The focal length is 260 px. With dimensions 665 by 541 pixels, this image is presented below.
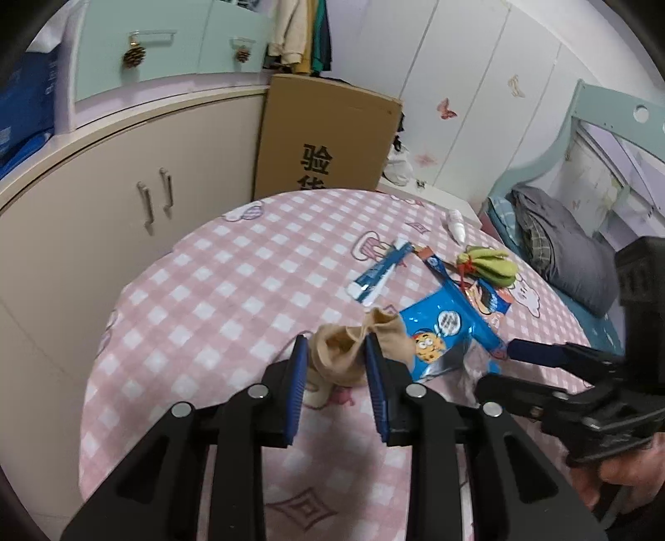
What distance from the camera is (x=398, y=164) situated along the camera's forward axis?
120.4cm

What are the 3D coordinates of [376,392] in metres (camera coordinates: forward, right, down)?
(0.085, 0.015, 0.041)

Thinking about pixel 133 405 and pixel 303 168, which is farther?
pixel 303 168

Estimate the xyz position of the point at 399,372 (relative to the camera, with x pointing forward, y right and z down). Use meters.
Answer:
(0.090, 0.025, 0.036)

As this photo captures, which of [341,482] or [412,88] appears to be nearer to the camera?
[341,482]

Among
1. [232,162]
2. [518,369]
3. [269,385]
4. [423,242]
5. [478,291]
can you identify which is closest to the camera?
[269,385]

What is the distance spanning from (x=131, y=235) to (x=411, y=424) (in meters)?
0.546

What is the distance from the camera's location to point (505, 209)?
1.264 meters

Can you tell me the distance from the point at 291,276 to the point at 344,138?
708mm

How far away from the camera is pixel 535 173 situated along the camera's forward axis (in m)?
1.169

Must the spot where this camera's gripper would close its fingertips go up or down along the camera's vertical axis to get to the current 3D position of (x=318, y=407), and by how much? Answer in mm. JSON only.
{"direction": "down", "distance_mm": 36}

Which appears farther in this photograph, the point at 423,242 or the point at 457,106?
the point at 457,106

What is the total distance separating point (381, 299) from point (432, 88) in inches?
57.33

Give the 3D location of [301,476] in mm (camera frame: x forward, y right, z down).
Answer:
(98, -16, 98)

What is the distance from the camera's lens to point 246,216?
231 mm

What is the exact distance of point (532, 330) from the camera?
8.74 inches

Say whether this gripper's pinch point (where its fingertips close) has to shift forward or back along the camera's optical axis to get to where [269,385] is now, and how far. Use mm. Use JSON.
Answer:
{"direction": "back", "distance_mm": 48}

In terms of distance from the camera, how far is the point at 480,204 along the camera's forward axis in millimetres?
1452

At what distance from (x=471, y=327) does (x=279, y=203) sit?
21.9cm

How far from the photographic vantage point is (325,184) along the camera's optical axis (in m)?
0.866

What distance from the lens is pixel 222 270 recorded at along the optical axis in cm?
17.9

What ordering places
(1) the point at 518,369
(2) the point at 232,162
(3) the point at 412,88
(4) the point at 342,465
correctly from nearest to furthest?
(4) the point at 342,465 → (1) the point at 518,369 → (2) the point at 232,162 → (3) the point at 412,88

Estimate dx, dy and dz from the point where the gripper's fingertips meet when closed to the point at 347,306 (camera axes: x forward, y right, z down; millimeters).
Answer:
(55, 10, -14)

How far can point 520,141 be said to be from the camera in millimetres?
1090

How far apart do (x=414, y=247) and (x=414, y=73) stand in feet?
4.497

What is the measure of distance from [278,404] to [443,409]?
5.2 cm

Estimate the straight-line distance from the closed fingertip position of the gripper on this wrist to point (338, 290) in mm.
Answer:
69
